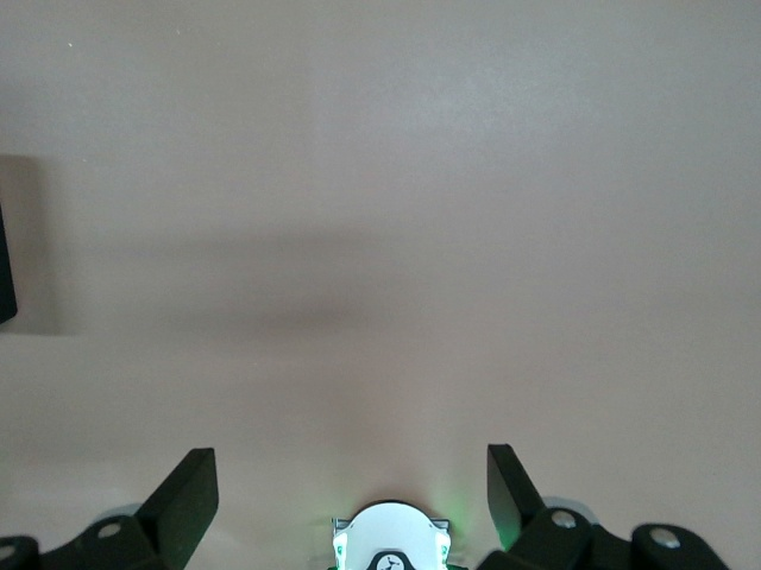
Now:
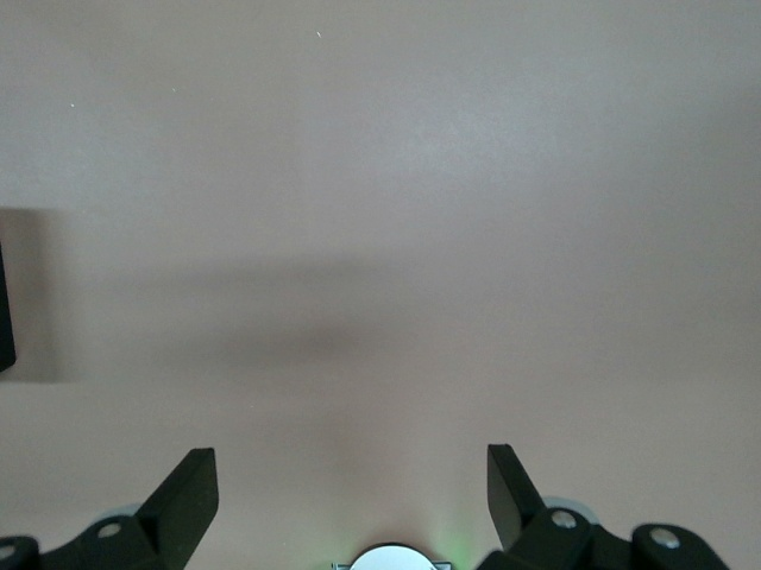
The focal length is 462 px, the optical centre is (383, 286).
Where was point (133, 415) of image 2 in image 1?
[137, 369]
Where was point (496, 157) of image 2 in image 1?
[513, 114]
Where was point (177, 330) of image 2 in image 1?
[181, 285]
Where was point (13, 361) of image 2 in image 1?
[14, 313]
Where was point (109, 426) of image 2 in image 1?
[113, 380]
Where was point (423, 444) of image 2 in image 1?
[426, 405]
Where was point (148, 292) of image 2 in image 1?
[151, 246]
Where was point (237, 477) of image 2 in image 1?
[240, 433]
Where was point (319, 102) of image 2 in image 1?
[331, 50]
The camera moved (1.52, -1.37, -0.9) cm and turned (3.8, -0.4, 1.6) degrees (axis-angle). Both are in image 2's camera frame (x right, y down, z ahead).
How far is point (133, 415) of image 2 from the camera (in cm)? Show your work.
In image 1: (137, 369)
Lens distortion: small
Corrected for the turn = (137, 369) rotated by (-3.8, 0.4, -1.6) degrees = (140, 408)
Disparity in x = 140 - 133 = 7 px, too small to triangulate
Estimated depth ≈ 68.6 cm
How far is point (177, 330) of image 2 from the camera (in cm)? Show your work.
In image 1: (181, 285)
Lens distortion: small
Corrected for the turn = (181, 285) rotated by (-3.8, 0.4, -1.6) degrees = (185, 321)
Disparity in y = 321 - 330 = -9 px, too small to triangulate
Estimated depth ≈ 65.7 cm
